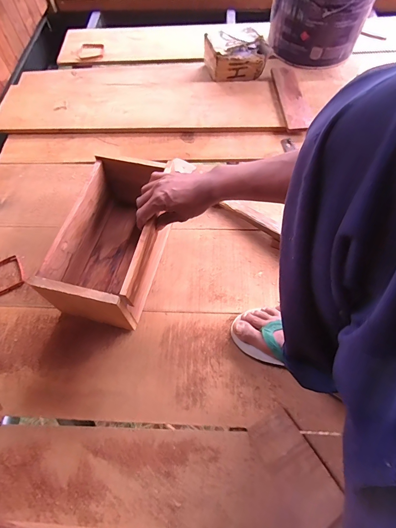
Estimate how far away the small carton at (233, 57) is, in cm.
88.5
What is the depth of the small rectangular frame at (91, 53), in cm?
97.6
